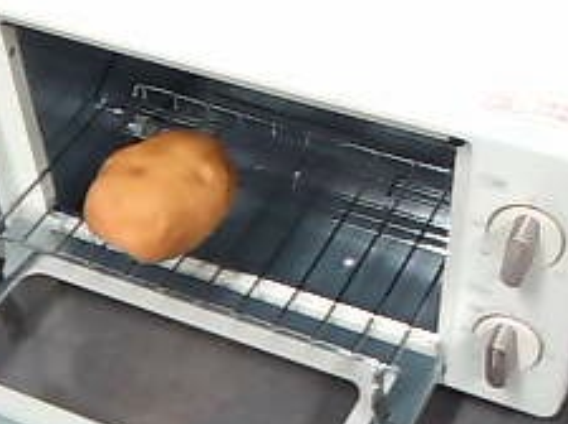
Before I do anything, I need to know how wide the orange-brown potato is.
69 mm

What's the z-distance of the orange-brown potato from the camera?
591 mm

